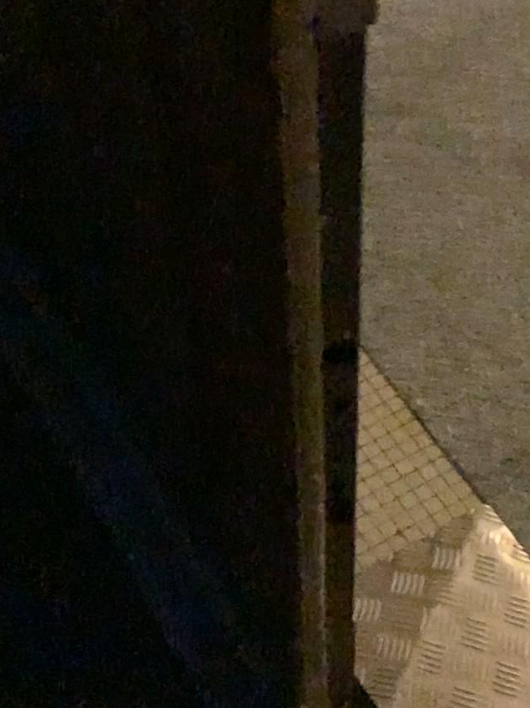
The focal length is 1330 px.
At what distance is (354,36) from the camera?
734mm

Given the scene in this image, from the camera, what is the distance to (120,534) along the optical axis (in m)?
1.53

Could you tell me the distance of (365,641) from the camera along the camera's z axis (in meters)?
1.47

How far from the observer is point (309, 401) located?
3.12ft

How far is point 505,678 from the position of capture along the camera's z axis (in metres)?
1.44

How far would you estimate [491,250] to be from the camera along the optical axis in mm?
1866

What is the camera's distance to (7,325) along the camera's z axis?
5.70 feet
